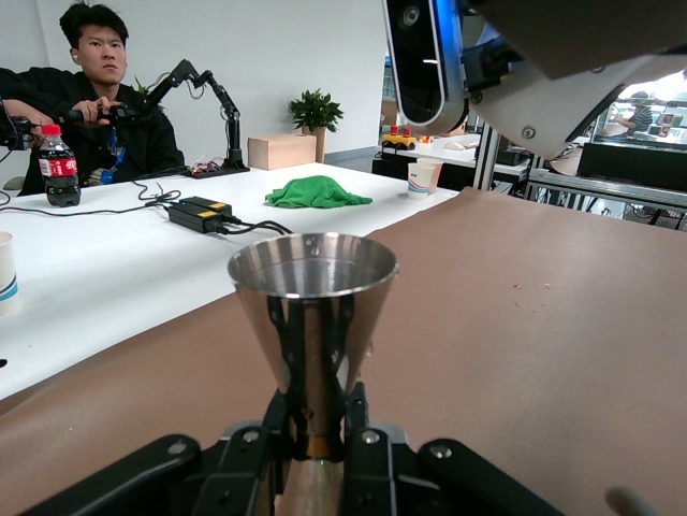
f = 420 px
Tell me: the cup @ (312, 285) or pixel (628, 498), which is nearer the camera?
the cup @ (312, 285)
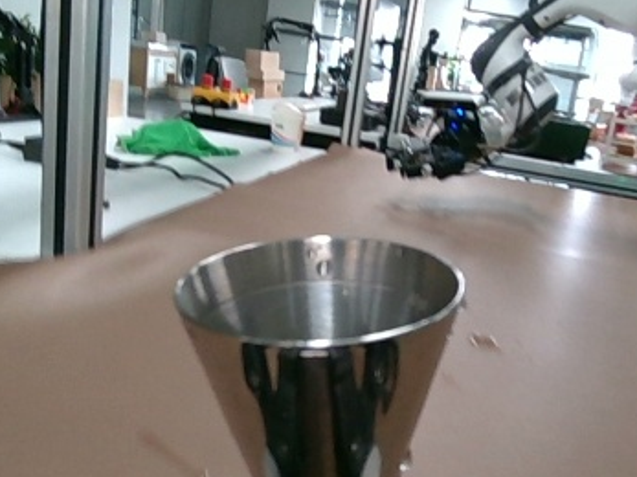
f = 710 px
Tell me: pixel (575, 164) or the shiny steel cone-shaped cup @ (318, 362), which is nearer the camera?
the shiny steel cone-shaped cup @ (318, 362)
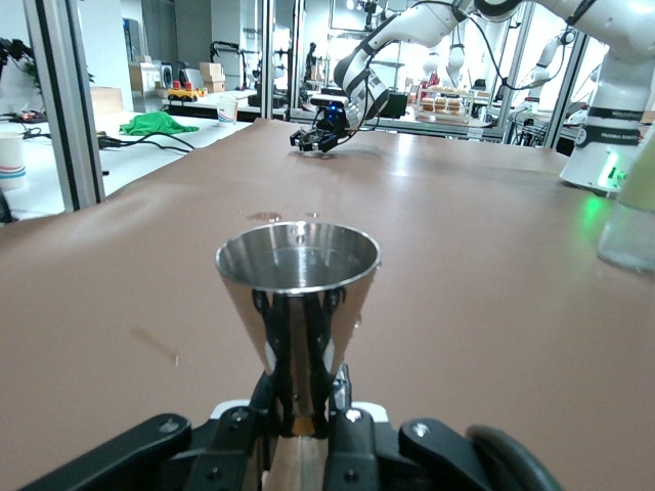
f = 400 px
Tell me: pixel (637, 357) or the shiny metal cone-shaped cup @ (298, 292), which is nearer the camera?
the shiny metal cone-shaped cup @ (298, 292)
